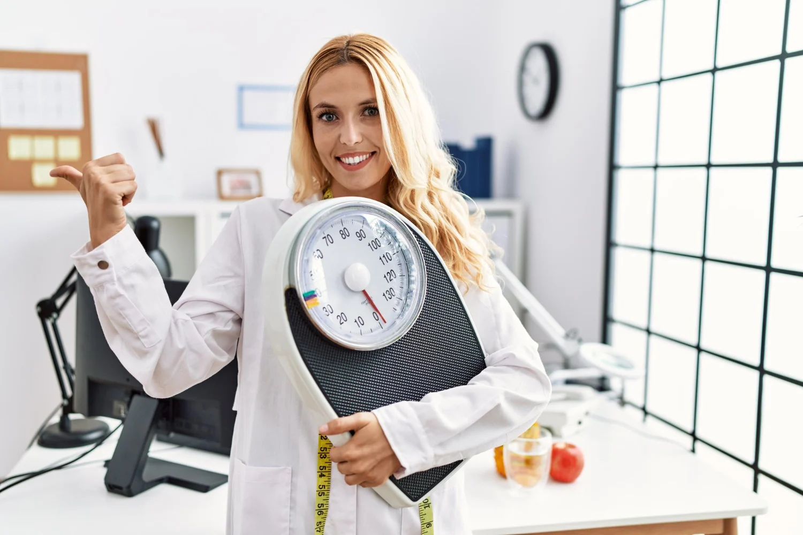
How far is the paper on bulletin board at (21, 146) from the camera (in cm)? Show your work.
Edge pixels: (20, 135), (20, 160)
Physical span ≈ 10.5 cm
Span in the image = 160 - 135 = 25 px
Focal length ≈ 660 px
Distance from the camera = focal length × physical span / span in the image = 660 × 10.5 / 25 = 277.2 cm
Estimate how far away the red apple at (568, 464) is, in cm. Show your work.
Edge pixels: (566, 442), (566, 483)
Physical span ≈ 9.6 cm
Span in the image = 483 - 442 = 41 px
Distance from the camera = focal length × physical span / span in the image = 660 × 9.6 / 41 = 154.5 cm
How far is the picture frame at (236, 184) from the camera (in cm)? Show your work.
Edge pixels: (217, 184), (262, 184)
Physical span ≈ 20.2 cm
Span in the image = 262 - 217 = 45 px
Distance from the camera = focal length × physical span / span in the image = 660 × 20.2 / 45 = 296.3 cm
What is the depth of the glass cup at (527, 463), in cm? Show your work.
Edge pixels: (540, 427), (540, 487)
Physical span ≈ 13.4 cm
Span in the image = 487 - 427 = 60 px
Distance from the camera = focal length × physical span / span in the image = 660 × 13.4 / 60 = 147.4 cm
